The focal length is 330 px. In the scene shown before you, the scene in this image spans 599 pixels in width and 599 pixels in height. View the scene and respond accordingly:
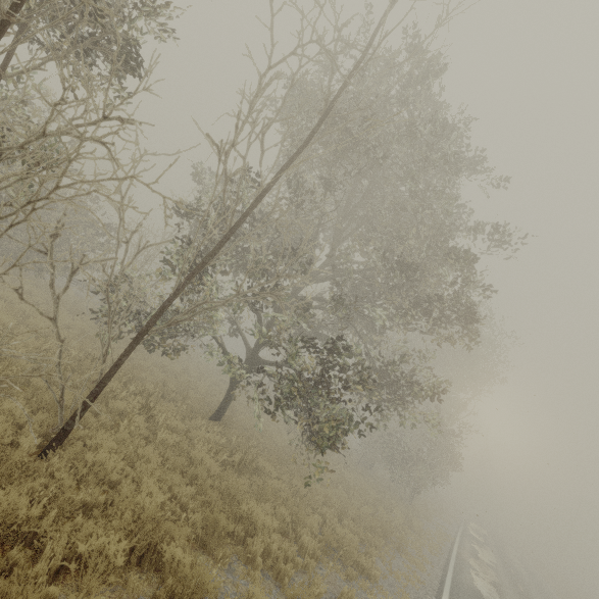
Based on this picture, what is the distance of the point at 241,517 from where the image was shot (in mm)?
7398

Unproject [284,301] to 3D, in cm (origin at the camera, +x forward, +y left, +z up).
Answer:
(989, 45, -5)

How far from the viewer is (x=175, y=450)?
896 centimetres

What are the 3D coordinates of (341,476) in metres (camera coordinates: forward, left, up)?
(17.69, -2.27, -9.48)

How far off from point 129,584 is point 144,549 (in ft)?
1.77

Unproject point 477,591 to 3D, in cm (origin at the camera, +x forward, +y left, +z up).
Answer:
(1333, -719, -1179)

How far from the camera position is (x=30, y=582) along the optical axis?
3.45 meters

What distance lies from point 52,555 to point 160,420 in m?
5.56

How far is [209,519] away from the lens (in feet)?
20.3

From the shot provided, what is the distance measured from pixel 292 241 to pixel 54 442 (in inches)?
463

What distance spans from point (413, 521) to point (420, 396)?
430 inches

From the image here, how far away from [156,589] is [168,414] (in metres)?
5.75

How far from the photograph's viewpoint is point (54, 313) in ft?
18.7

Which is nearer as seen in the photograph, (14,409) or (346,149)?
(14,409)

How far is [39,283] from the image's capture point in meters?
17.2

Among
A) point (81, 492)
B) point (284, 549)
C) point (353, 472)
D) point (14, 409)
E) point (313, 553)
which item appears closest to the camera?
point (81, 492)

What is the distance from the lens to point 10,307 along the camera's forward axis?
450 inches

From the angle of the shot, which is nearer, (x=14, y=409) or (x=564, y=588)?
(x=14, y=409)

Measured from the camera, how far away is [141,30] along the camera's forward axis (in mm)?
5483

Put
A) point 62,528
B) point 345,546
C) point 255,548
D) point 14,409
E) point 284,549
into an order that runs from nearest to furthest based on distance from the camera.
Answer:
point 62,528
point 14,409
point 255,548
point 284,549
point 345,546

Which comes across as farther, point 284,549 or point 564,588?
point 564,588

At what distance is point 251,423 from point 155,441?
29.4 feet

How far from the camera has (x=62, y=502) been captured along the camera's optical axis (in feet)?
15.6
